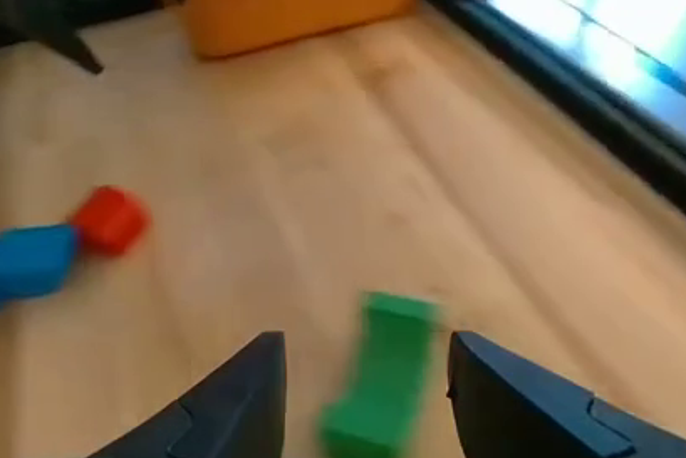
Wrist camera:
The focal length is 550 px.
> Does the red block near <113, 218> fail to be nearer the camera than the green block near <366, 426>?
Yes
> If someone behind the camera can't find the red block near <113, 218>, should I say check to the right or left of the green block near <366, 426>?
Left
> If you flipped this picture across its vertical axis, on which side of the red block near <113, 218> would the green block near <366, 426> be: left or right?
Left
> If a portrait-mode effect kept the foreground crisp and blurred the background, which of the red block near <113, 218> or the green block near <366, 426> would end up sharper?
The green block
